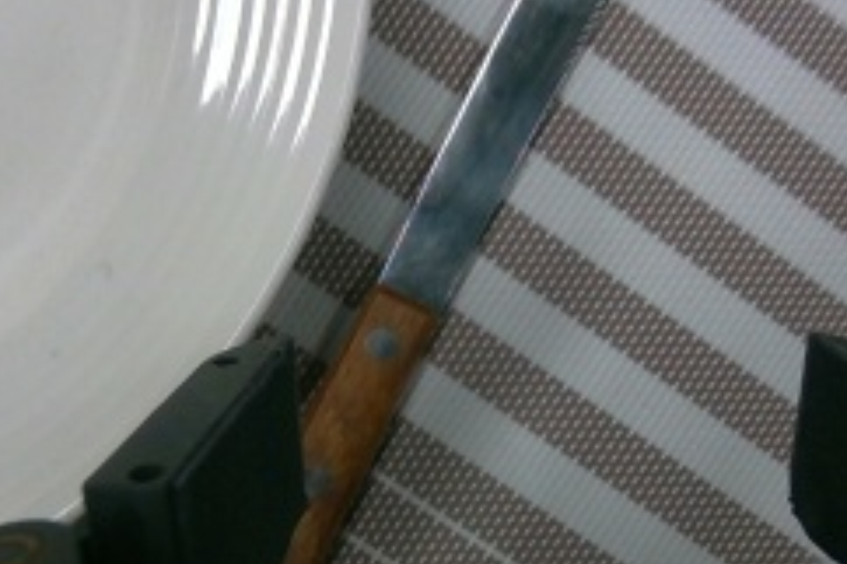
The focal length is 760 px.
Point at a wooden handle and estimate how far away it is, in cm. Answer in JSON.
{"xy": [369, 380], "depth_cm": 14.6}
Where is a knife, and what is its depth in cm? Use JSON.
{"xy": [537, 40], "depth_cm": 15.3}
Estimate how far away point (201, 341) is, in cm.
12.3
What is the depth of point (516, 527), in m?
0.156
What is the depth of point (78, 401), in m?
0.126
